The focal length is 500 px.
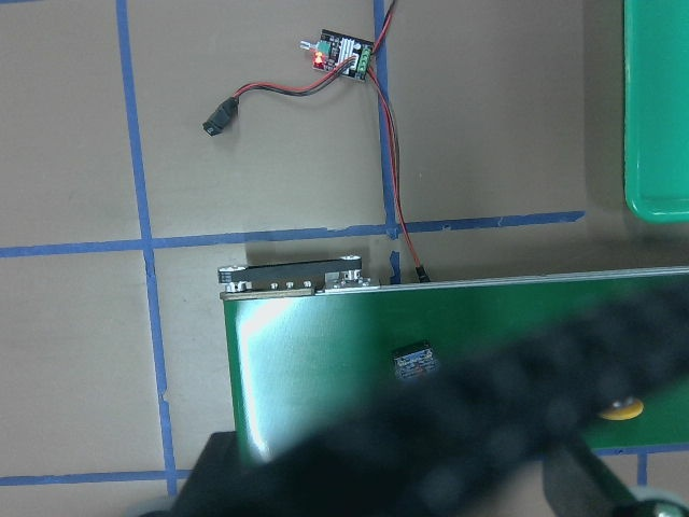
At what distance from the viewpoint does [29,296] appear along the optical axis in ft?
1.638

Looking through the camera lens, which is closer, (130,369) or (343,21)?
(343,21)

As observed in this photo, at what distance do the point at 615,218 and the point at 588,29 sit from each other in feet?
0.584

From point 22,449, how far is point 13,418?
0.113ft

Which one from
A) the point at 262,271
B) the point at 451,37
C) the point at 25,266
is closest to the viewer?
the point at 262,271

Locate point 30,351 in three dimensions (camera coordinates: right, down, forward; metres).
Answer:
(-0.321, 0.092, 0.505)

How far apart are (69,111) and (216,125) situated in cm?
15.0

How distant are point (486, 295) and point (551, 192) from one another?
0.455ft

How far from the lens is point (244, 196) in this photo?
0.484 m

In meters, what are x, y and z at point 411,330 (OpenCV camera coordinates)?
(0.054, 0.059, 0.421)

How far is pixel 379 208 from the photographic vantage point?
48.3 centimetres

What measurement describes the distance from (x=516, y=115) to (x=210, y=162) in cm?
29.5

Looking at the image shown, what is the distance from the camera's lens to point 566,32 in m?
0.463

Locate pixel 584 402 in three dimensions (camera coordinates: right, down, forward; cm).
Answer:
(10.0, 6.0, 21.1)

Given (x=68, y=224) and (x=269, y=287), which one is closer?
(x=269, y=287)

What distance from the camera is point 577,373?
0.713ft

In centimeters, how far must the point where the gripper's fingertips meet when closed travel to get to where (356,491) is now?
2.0

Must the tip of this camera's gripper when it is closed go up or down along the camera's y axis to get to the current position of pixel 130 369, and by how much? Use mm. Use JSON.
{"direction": "down", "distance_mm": 53}

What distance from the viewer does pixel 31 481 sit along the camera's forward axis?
0.519 metres

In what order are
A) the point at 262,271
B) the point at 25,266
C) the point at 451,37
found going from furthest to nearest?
the point at 25,266, the point at 451,37, the point at 262,271

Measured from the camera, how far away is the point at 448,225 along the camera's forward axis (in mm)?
483

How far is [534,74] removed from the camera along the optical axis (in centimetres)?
46.8

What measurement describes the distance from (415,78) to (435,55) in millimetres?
28

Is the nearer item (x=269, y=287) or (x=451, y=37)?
(x=269, y=287)

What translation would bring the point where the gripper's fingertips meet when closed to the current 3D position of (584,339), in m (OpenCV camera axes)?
(0.097, -0.021, 0.070)

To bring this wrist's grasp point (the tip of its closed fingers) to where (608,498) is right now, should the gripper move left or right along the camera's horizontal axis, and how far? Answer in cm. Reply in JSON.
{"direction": "right", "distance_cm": 4.5}

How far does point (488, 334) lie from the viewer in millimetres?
421
